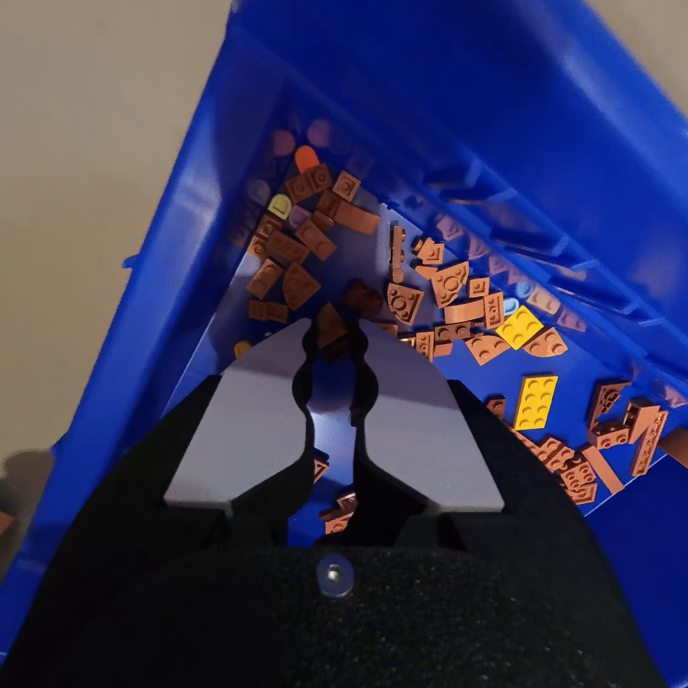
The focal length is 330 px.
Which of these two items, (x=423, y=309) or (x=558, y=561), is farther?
(x=423, y=309)

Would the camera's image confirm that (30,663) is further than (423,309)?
No

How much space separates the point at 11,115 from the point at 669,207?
17.8cm

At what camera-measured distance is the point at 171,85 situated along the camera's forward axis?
0.361 feet

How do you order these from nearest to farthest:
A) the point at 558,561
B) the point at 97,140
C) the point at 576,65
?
the point at 576,65, the point at 558,561, the point at 97,140

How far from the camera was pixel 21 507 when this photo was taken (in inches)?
7.22

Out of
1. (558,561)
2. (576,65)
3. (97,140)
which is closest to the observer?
(576,65)

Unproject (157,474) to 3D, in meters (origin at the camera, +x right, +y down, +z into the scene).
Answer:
(-0.038, 0.027, 0.067)

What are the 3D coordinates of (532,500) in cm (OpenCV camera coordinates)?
(3.7, 3.1, 6.6)

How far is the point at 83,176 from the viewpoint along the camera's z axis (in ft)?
0.390

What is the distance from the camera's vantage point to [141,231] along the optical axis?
12.9 centimetres

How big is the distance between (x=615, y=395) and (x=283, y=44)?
205mm

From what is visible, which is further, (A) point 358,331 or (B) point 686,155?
(A) point 358,331

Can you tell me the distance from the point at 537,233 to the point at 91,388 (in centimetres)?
12.6

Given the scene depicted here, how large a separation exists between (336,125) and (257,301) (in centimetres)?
7.5

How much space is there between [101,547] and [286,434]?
1.49 inches

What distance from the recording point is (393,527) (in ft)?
0.242

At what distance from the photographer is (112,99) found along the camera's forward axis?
0.362 feet

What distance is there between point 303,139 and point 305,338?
0.068 metres

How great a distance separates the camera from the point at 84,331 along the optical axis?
0.144 metres

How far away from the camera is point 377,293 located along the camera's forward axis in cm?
14.1

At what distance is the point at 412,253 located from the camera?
13.8 cm

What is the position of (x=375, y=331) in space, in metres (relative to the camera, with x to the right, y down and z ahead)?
(0.011, -0.005, 0.118)
